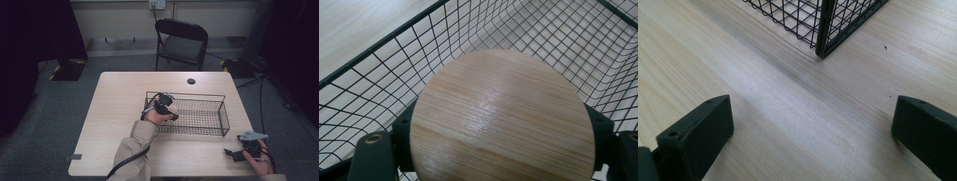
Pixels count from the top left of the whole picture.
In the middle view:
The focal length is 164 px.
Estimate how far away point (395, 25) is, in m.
0.188
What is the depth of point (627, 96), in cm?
18.8
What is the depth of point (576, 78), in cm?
18.8
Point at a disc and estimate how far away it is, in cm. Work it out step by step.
Position in the image: (499, 113)
Edges: (413, 115), (588, 115)
Span in the image = 588 - 413 = 175 px
Physical span ≈ 7.1 cm
Depth = focal length * physical span / span in the image = 164 * 7.1 / 175 = 6.7 cm
